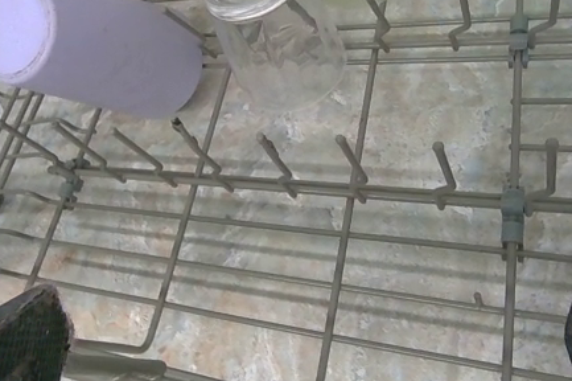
Operator: Suppose a sheet of paper hides the photo's right half. Would most of the dish rack at pixel [441, 205] be hidden? Return JSON.
Robot: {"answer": "yes"}
Operator: If a hand at the photo's centre retreats from the dish rack at pixel [441, 205], does it go left or right? Return JSON.
Robot: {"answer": "left"}
Operator: Which side of centre, right or left, is the only one the lavender plastic tumbler at pixel [107, 50] is absent from? Return JSON.
Robot: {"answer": "right"}
Operator: From the camera's perspective, if the gripper moves sideways to knock the lavender plastic tumbler at pixel [107, 50] aside, is the gripper side farthest from the lavender plastic tumbler at pixel [107, 50] its right or left? Return JSON.
Robot: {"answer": "right"}
